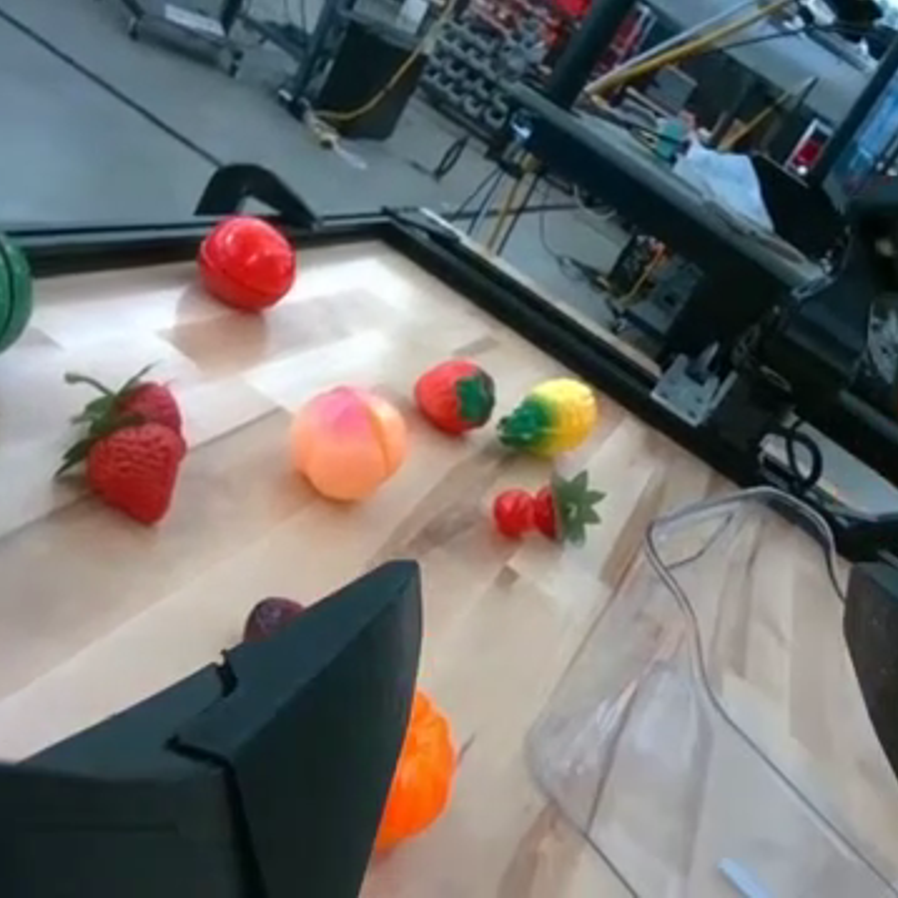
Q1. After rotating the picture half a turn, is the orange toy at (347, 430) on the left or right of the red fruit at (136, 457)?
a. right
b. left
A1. b

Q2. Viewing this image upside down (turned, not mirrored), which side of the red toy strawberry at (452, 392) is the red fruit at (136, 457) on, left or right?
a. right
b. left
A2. a

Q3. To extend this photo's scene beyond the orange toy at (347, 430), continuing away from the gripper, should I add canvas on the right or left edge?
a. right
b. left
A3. b

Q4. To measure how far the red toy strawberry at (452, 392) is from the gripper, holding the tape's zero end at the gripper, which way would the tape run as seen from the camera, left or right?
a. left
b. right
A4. a

